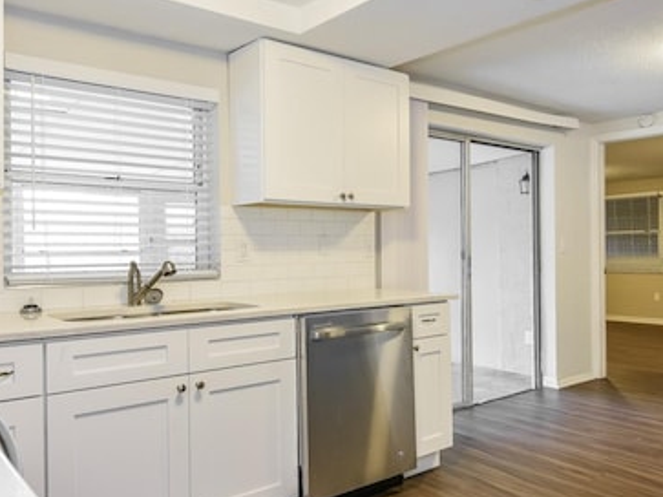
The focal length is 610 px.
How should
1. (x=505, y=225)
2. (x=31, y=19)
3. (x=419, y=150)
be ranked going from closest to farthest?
(x=31, y=19), (x=419, y=150), (x=505, y=225)

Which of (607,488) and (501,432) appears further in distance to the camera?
(501,432)

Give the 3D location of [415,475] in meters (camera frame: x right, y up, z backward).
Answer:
(0.43, -1.17, -3.19)

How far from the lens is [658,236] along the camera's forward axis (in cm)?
892

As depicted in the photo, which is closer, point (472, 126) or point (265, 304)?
point (265, 304)

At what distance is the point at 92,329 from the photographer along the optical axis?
2120 millimetres

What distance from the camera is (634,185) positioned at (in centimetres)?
944

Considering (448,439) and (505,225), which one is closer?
(448,439)

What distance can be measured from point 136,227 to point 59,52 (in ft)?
2.75

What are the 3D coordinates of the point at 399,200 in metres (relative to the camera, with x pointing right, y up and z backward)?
(0.39, 0.28, -3.49)

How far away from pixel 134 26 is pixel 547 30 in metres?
2.09

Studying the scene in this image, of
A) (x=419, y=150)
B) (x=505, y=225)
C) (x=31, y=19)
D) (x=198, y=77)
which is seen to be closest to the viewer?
(x=31, y=19)

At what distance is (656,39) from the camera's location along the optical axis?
332 cm

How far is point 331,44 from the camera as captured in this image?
3033 millimetres

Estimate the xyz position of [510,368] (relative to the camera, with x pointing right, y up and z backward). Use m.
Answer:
(1.51, -1.00, -5.15)

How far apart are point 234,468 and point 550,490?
1552mm

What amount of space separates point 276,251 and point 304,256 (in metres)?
0.19

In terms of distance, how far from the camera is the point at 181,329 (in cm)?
234

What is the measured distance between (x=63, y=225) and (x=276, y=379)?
1.15 metres

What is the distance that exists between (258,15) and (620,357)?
5518mm

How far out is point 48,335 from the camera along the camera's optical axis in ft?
6.70

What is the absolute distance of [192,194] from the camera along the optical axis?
3.12 metres

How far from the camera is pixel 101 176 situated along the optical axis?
2803mm
